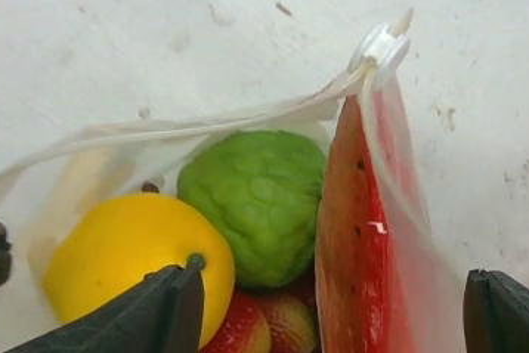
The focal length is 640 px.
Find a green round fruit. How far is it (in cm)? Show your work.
Pixel: (250, 183)
Edge pixels: (226, 139), (310, 262)
Span in pixels = √((310 - 226)² + (262 - 139)²) = 149 px
True span ≈ 6.4 cm
Depth = focal length × true span / span in pixels = 640 × 6.4 / 149 = 27.5 cm
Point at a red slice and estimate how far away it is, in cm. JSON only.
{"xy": [364, 324], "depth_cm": 22.5}
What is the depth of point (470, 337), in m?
0.14
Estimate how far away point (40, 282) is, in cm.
23.1
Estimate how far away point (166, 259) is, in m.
0.21
